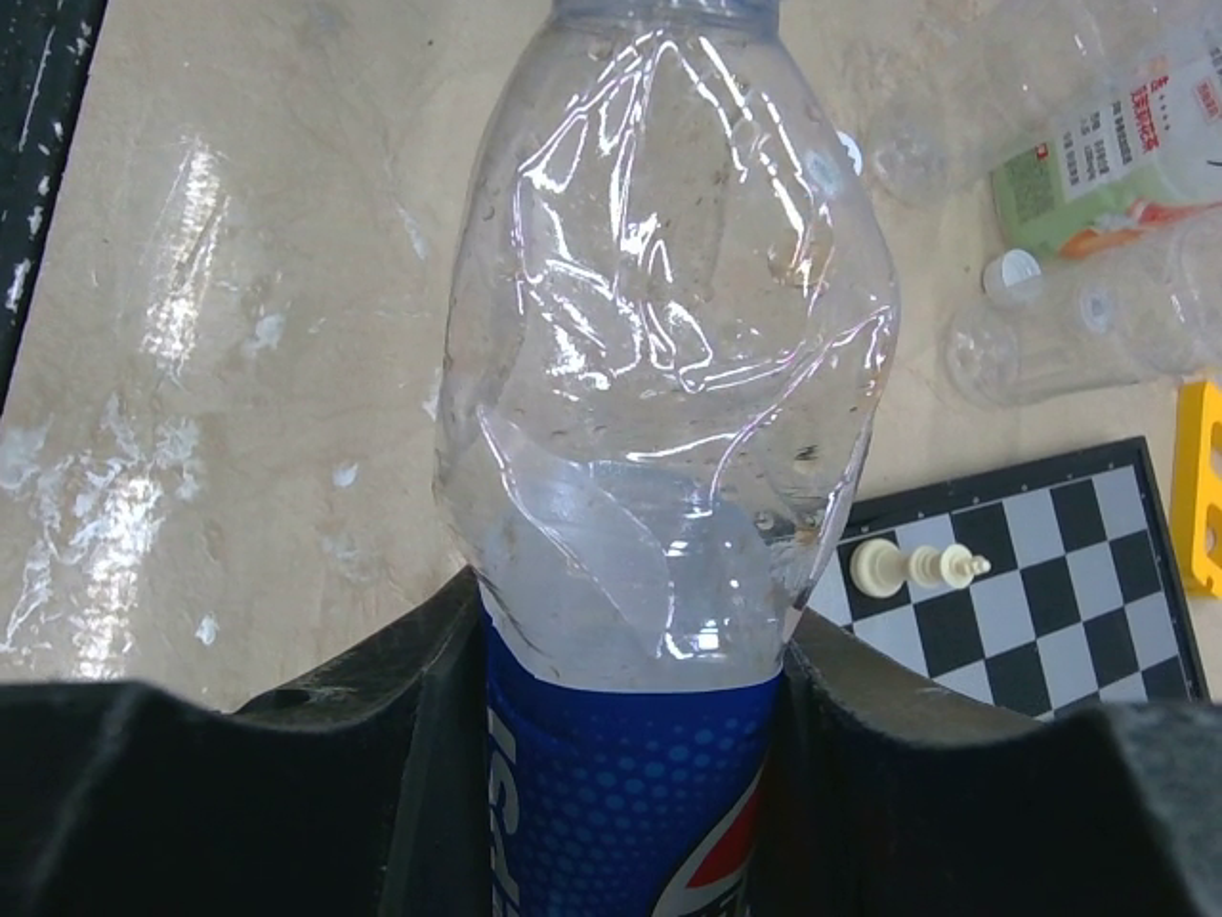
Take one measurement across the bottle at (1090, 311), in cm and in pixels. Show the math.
Physical size: about 5.9 cm
Endpoints: (1074, 262), (1115, 385)
Size in the image = sqrt((1115 - 1074)^2 + (385 - 262)^2) = 130 px
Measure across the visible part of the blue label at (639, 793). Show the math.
Physical size: about 3.4 cm
Endpoints: (489, 768), (752, 812)
Size in the image = sqrt((752 - 489)^2 + (812 - 768)^2) = 267 px
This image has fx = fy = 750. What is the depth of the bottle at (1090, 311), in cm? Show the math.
Depth = focal length * physical size / size in the image = 750 * 5.9 / 130 = 34.0 cm
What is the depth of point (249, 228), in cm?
27.9
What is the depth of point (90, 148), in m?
0.262
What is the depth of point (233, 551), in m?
0.263
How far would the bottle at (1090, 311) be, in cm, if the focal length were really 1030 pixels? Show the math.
Depth = focal length * physical size / size in the image = 1030 * 5.9 / 130 = 46.7 cm
